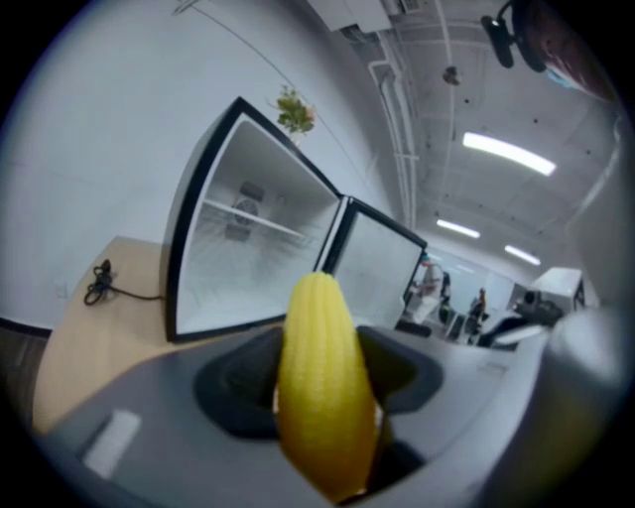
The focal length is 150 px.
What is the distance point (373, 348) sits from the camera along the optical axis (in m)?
0.07

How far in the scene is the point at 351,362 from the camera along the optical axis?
0.235ft

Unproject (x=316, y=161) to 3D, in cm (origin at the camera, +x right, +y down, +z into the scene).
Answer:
(-2.2, -71.0, 104.3)

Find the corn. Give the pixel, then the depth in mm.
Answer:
(323,387), 61 mm

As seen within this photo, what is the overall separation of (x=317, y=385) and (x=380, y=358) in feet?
0.11

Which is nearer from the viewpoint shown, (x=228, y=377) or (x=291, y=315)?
(x=228, y=377)

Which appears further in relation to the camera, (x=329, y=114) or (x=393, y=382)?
(x=329, y=114)

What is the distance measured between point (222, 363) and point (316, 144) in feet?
4.19

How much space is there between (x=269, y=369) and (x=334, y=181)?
142.3 cm

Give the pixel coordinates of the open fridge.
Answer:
(249, 247)

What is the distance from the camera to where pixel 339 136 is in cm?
113.4

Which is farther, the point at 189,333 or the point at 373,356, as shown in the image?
the point at 189,333

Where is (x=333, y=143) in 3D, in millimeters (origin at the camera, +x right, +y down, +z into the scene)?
(129, -949, 1114)

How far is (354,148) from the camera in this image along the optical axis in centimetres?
134.3

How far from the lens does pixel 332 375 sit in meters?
0.07

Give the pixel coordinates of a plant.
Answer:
[294,111]

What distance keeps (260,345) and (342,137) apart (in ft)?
5.22

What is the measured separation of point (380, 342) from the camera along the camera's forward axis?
0.07m

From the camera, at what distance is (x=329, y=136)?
3.455ft

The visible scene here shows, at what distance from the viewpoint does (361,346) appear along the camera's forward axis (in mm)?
84
